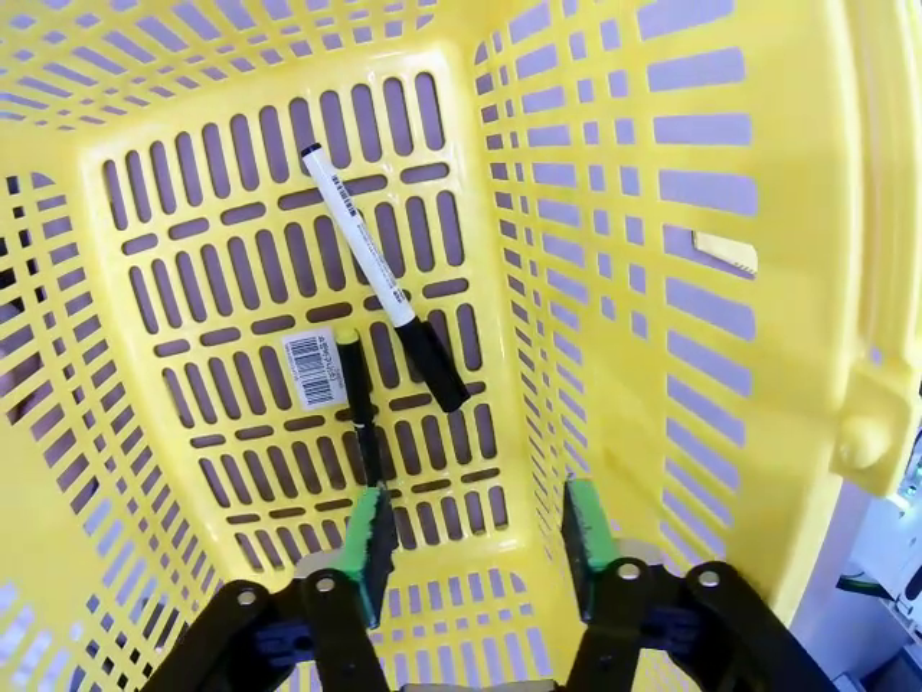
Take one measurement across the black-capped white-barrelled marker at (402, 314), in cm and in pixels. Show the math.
Physical span: about 13.7 cm
Endpoints: (303, 151), (458, 406)
Span in pixels = sqrt((458 - 303)^2 + (406 - 151)^2) = 298 px
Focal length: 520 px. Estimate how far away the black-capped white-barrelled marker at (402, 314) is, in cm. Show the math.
Distance from the camera = focal length * physical span / span in pixels = 520 * 13.7 / 298 = 23.9 cm
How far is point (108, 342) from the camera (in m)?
0.21
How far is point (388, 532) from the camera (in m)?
0.14
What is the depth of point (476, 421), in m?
0.27
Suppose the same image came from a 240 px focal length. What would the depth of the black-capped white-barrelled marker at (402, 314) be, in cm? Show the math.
Distance from the camera = focal length * physical span / span in pixels = 240 * 13.7 / 298 = 11.0 cm
